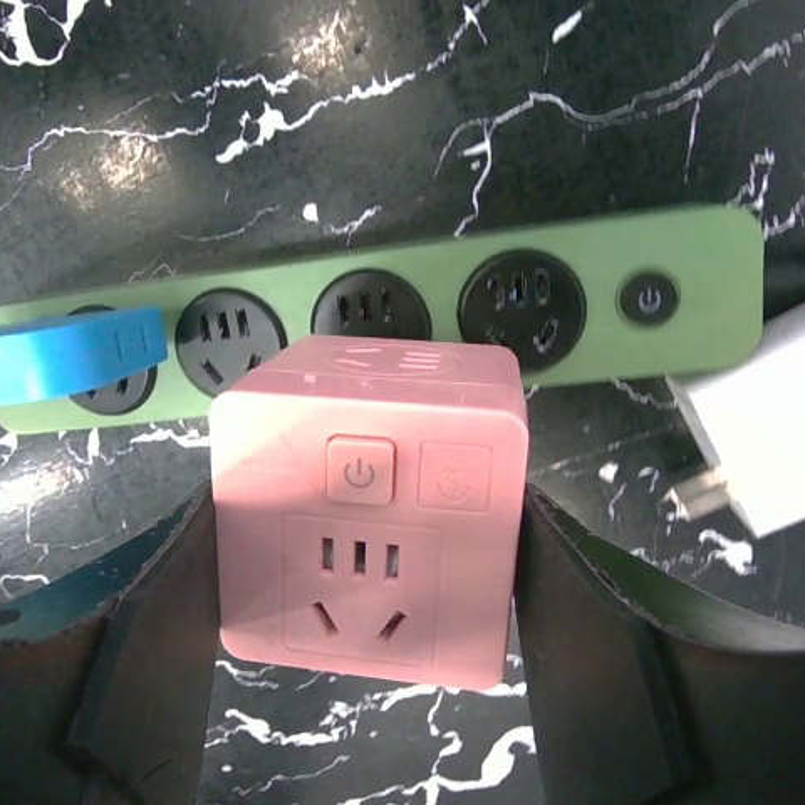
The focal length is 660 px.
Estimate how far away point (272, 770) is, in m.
0.296
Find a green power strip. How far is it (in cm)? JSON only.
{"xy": [649, 294], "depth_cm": 18.3}
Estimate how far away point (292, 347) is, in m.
0.156
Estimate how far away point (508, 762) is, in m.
0.275
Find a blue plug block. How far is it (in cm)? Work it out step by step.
Location: (46, 359)
Opposite edges: (11, 326), (23, 402)
Apparent size = √((23 − 11)² + (402 − 326)²) = 77 px
Physical size ≈ 1.8 cm
Distance = focal length × physical size ÷ apparent size = 660 × 1.8 ÷ 77 = 15.4 cm
